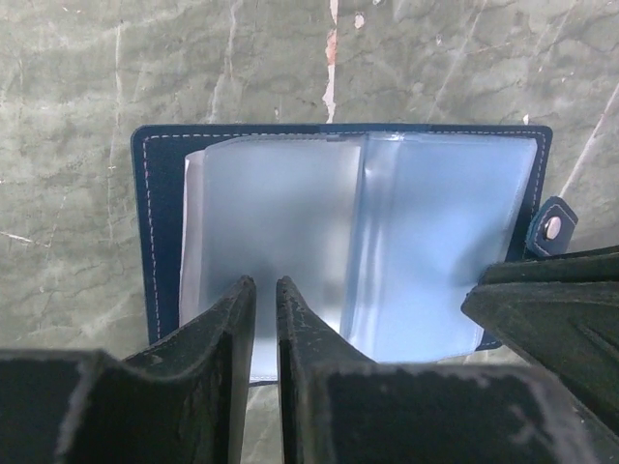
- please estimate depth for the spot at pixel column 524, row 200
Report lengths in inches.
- That's 7 in.
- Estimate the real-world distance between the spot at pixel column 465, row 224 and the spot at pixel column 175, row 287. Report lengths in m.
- approx 0.11 m
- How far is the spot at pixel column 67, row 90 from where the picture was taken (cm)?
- Maybe 12 cm.
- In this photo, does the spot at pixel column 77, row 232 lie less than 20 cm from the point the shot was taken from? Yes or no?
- Yes
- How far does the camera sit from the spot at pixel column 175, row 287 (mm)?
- 143 mm.
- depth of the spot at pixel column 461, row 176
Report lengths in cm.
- Roughly 16 cm.
